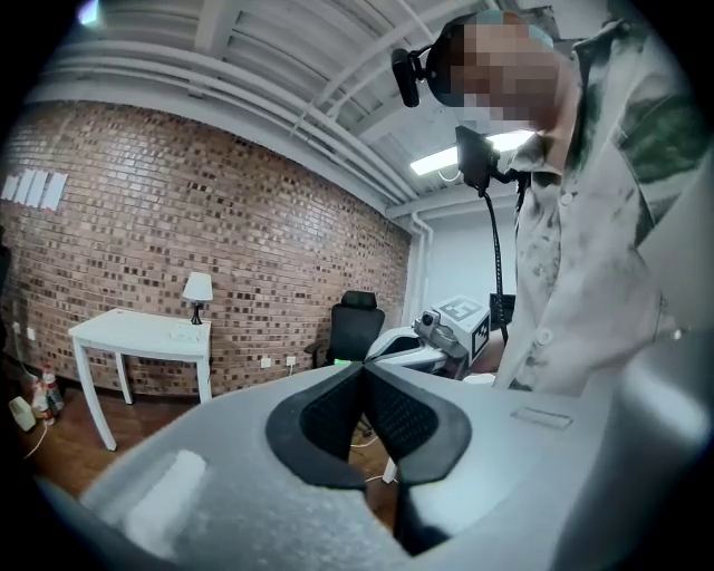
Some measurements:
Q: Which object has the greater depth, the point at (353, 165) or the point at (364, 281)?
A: The point at (364, 281).
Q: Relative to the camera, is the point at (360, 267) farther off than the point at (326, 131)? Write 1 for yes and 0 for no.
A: 1
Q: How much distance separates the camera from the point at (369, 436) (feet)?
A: 3.3 feet.
